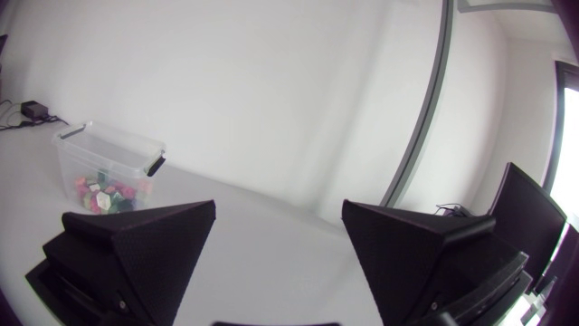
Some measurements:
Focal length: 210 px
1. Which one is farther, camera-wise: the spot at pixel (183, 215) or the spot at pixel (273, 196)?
the spot at pixel (273, 196)
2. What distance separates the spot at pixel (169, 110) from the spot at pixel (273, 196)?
54.2 cm
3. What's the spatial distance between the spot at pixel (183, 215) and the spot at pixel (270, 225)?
59.7 cm
